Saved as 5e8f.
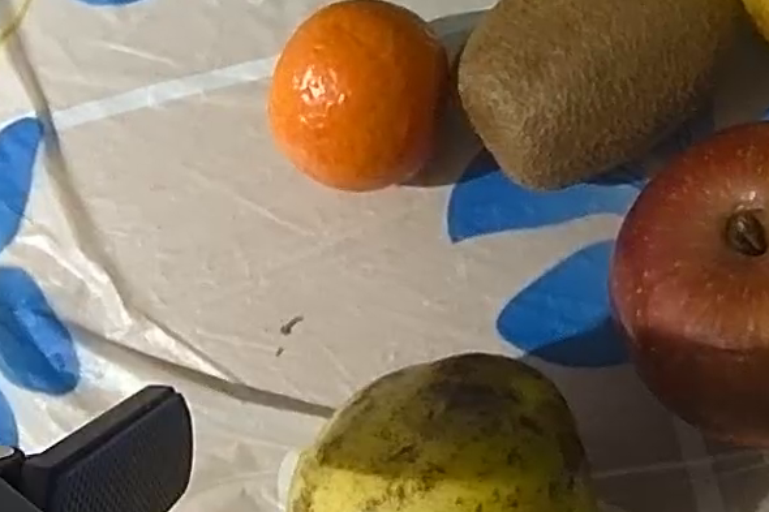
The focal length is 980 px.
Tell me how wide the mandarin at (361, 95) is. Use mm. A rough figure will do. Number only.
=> 37
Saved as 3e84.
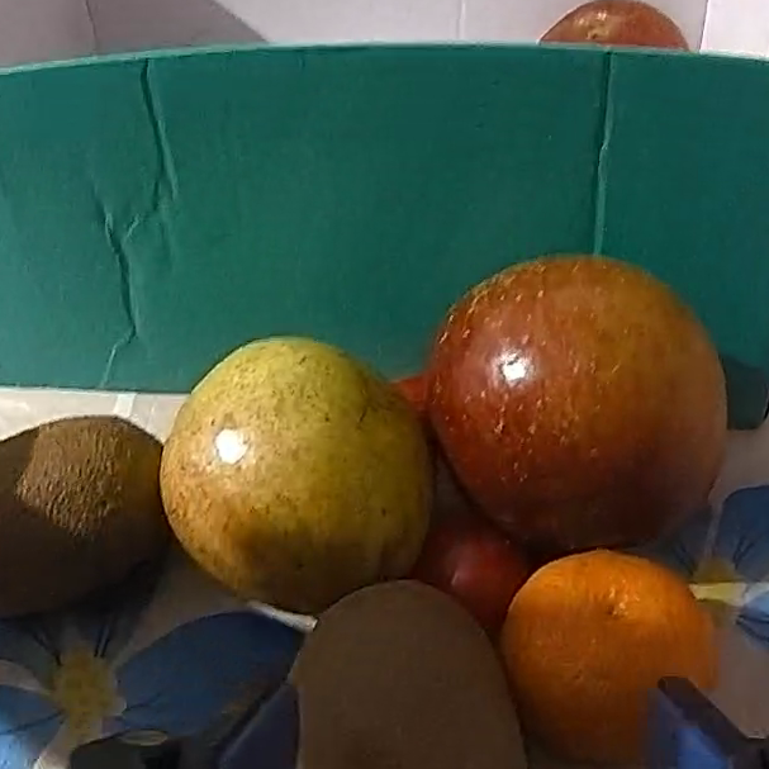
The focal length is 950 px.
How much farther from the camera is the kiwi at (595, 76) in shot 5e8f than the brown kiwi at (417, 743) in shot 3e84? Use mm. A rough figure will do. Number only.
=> 39
